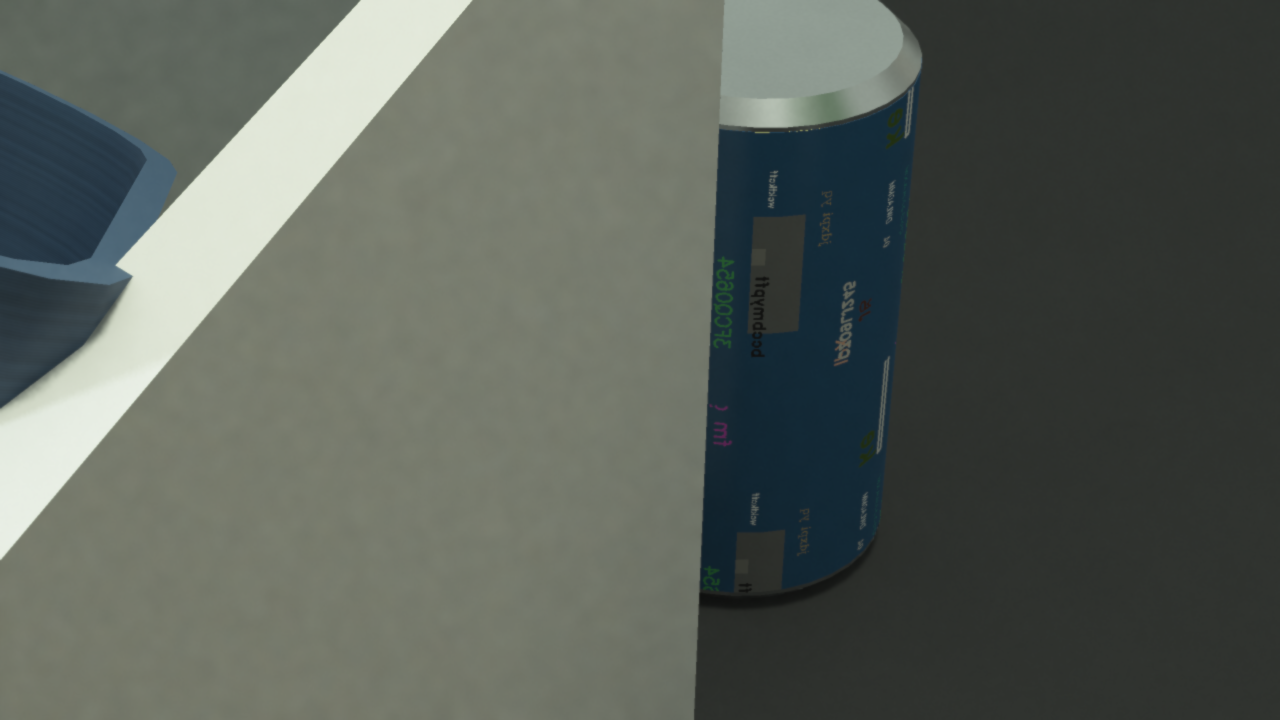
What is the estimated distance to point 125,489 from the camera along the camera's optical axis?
231 mm

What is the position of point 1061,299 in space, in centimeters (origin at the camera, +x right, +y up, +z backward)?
(10.8, 1.6, -65.8)

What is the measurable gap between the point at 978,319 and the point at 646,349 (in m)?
0.253

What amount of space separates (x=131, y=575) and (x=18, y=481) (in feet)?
0.066

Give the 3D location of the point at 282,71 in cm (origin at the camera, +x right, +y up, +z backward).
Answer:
(-6.1, 4.9, -43.8)

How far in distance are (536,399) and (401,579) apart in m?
0.050

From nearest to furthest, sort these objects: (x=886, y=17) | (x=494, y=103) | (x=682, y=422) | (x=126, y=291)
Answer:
(x=126, y=291)
(x=494, y=103)
(x=682, y=422)
(x=886, y=17)

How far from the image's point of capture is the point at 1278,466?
59.9 cm

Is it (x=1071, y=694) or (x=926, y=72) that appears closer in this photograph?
(x=1071, y=694)

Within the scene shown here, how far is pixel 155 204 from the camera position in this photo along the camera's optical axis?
30.4 cm

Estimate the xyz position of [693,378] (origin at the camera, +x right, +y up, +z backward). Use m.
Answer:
(0.009, -0.003, -0.449)

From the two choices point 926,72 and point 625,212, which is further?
point 926,72

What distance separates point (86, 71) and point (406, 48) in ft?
0.587

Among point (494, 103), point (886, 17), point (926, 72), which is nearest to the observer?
point (494, 103)

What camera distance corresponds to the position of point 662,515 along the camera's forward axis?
17.52 inches

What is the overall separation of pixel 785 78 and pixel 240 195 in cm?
24.7

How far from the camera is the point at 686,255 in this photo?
426mm

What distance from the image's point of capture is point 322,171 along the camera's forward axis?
0.866ft

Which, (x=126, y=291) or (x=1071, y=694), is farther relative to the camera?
(x=1071, y=694)

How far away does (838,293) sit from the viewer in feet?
1.679

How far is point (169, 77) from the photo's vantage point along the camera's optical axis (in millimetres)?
446

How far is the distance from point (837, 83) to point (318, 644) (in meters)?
0.234

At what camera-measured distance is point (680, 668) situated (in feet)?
1.588
